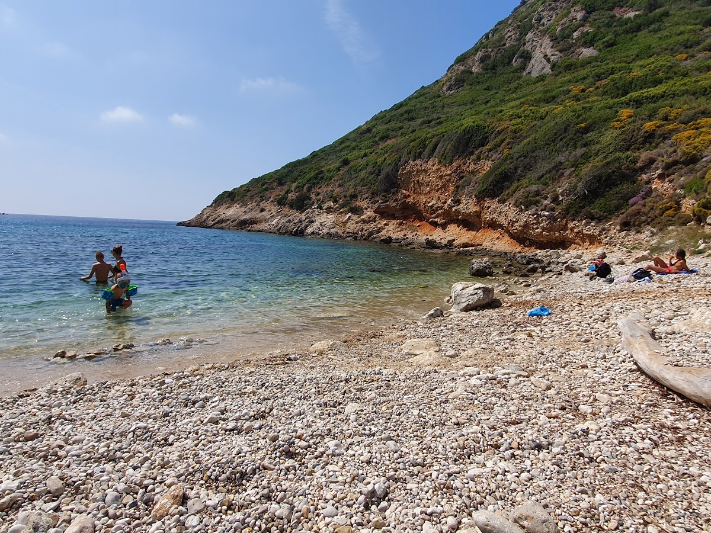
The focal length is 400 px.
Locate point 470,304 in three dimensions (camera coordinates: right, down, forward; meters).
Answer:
(3.75, 1.24, 13.04)

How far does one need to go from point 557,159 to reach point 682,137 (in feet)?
29.2

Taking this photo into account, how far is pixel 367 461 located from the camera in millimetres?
4227

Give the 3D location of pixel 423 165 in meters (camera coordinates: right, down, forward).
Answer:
(8.36, -12.31, 48.93)

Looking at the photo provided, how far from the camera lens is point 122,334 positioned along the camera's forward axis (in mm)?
10479

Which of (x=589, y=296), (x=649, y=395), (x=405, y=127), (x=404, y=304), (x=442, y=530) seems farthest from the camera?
(x=405, y=127)

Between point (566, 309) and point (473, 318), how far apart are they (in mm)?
2450

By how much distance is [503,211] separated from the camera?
116 ft

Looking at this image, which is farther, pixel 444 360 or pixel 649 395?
pixel 444 360

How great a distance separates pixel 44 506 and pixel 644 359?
749cm

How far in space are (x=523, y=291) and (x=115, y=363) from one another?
14.4 meters

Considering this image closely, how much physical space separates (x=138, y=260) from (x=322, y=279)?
15.8m

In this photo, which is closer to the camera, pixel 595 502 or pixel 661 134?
pixel 595 502

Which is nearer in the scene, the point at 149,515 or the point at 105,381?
the point at 149,515

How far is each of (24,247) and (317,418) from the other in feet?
133

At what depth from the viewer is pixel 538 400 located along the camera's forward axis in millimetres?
5366

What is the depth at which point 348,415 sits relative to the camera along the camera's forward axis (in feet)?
17.5

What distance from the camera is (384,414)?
5.27 metres

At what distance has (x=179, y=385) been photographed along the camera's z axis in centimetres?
683

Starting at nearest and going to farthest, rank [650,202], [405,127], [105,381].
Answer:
[105,381] → [650,202] → [405,127]

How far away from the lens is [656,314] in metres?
8.56

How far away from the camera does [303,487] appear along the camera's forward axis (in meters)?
3.91

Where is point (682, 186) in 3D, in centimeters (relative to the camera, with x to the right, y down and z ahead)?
(1926, -473, 2365)
